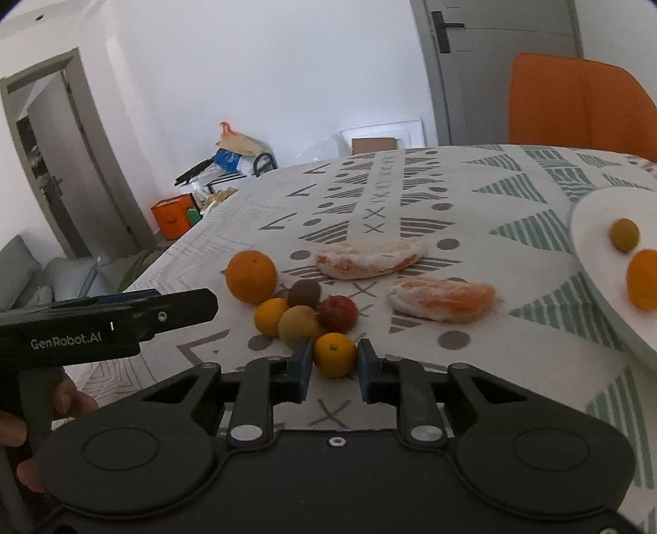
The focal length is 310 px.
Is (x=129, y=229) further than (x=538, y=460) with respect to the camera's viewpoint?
Yes

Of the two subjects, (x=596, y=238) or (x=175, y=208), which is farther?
(x=175, y=208)

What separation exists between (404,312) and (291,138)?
1.746 m

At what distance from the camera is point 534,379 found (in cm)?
12.5

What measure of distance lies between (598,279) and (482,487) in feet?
0.490

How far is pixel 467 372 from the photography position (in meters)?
0.082

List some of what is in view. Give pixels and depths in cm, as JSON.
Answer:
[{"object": "patterned tablecloth", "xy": [411, 185], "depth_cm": 32.2}, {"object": "tan fruit", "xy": [299, 323], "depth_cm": 17.5}, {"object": "small orange fruit", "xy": [335, 354], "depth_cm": 12.6}, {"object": "white plate", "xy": [596, 247], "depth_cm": 15.3}, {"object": "large orange", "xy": [251, 276], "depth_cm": 21.6}]

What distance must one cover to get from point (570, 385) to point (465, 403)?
0.326 ft

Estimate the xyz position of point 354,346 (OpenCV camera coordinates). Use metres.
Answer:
(0.007, 0.033, 0.131)

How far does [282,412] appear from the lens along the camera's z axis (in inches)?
5.97

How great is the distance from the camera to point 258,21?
1.252 metres

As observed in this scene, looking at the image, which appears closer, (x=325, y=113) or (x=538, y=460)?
(x=538, y=460)

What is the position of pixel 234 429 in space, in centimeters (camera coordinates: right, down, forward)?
(-2.2, 3.4, 5.7)

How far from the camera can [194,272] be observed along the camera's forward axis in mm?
291

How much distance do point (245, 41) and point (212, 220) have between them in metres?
1.612

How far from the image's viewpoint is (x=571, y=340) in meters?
0.132

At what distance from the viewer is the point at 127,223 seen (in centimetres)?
226.4

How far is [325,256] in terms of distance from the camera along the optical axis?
22.8cm
